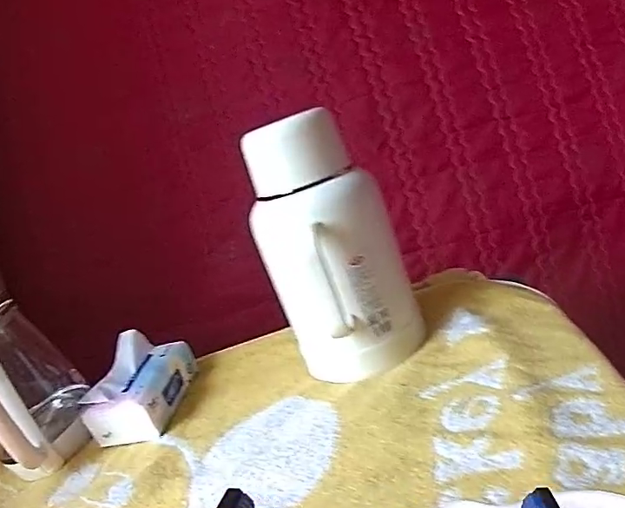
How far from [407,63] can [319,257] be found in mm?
656

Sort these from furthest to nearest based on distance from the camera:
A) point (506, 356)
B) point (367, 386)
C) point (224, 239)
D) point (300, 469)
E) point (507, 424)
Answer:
1. point (224, 239)
2. point (367, 386)
3. point (506, 356)
4. point (300, 469)
5. point (507, 424)

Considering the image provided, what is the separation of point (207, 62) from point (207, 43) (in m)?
0.043

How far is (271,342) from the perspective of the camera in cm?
61.7

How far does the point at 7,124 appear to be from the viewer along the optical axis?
45.00 inches

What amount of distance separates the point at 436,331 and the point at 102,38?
1.002 m

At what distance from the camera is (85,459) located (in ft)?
1.741

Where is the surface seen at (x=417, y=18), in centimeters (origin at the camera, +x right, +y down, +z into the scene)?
(18.3, -46.2, 95.0)

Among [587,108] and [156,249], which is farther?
[156,249]

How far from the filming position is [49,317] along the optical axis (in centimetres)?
116.2

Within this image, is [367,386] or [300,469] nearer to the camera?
[300,469]

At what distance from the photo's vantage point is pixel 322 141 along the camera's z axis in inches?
18.01

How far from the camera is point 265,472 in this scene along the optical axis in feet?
1.276

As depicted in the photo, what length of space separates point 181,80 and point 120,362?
2.160 ft

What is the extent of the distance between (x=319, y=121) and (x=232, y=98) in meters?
0.626

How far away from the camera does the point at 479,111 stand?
0.933 m

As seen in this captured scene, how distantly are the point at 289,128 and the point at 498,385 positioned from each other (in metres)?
0.273

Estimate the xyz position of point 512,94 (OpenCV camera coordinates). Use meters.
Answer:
(0.356, -0.311, 0.917)

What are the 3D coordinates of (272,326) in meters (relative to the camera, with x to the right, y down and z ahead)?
(-0.080, 0.140, 1.044)

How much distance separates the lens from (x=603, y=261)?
877 mm

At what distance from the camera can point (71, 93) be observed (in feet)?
3.601

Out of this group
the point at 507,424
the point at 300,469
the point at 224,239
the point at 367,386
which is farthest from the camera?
the point at 224,239

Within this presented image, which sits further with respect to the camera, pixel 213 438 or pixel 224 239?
pixel 224 239
